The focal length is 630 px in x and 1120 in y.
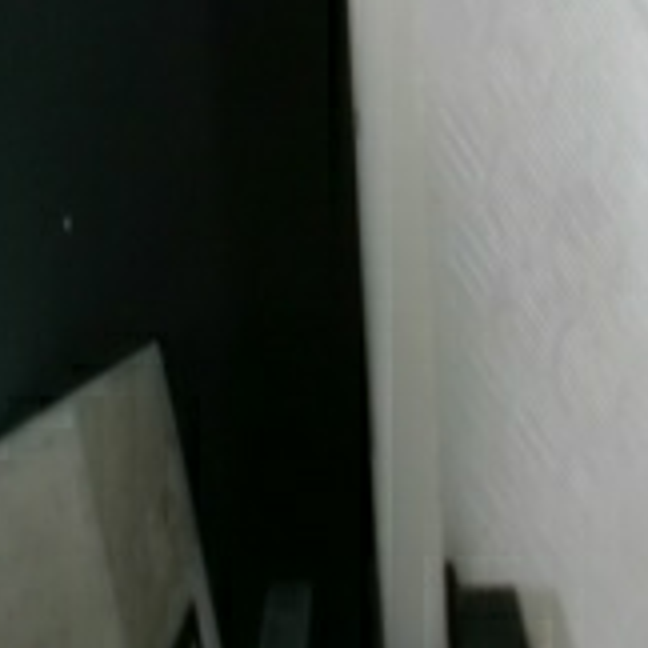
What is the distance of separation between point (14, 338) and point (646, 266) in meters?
0.099

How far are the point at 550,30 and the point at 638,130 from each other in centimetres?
1.7

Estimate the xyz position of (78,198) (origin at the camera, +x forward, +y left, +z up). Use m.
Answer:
(0.097, 0.037, 0.011)

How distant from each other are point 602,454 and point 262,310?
57mm

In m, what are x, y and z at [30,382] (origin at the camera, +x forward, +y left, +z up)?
(0.099, 0.044, -0.005)

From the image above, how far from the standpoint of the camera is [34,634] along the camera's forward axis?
7.0 cm

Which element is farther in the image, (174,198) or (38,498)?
(174,198)

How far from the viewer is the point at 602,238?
99 mm

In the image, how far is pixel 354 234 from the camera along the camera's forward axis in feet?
0.337

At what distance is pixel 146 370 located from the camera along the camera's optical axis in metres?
0.094

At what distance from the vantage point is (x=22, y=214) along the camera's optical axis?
0.097 metres

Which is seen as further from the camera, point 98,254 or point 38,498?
point 98,254

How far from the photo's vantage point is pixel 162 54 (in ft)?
0.311

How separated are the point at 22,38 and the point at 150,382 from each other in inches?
1.33

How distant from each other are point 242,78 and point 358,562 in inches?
1.88

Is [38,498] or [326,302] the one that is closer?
[38,498]

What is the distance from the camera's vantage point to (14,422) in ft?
0.325

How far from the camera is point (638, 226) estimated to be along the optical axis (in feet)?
0.325

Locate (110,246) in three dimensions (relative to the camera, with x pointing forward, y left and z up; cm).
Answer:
(9.8, 3.2, 0.7)

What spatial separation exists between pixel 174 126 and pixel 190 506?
33 mm

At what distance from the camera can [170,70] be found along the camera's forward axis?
0.095m
